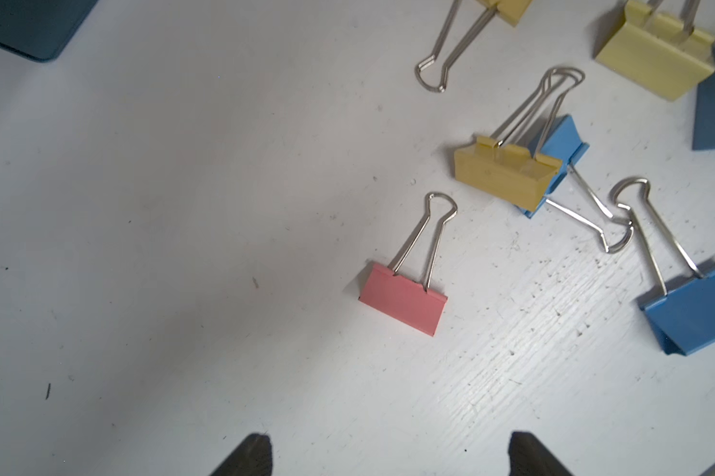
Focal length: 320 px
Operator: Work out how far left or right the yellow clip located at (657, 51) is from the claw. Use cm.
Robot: I'd say 14.0 centimetres right.
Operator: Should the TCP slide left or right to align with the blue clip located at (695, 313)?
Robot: Pretty sure it's right.
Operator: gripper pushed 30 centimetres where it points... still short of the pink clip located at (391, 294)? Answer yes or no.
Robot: No
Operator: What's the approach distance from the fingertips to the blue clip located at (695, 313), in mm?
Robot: That'd be 87 millimetres.
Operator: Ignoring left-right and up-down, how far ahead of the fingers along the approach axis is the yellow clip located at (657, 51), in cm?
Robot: The yellow clip located at (657, 51): 13.6 centimetres.
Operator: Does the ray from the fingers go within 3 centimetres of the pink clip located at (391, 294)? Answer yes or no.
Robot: Yes
